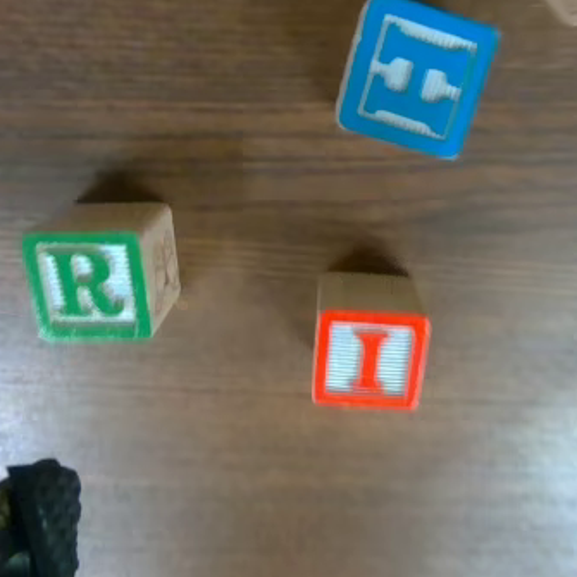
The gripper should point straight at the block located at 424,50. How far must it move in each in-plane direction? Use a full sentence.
Along its own axes, the gripper should go toward the block located at 424,50 by 17 mm right and 65 mm up.
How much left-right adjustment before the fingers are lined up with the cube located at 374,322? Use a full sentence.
Taken left-right from the claw, the cube located at 374,322 is located 6 mm right.
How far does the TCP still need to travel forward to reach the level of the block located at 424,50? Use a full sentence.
Measured along the approach axis, the fingertips are short of the block located at 424,50 by 65 mm.
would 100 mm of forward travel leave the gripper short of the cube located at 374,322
nope
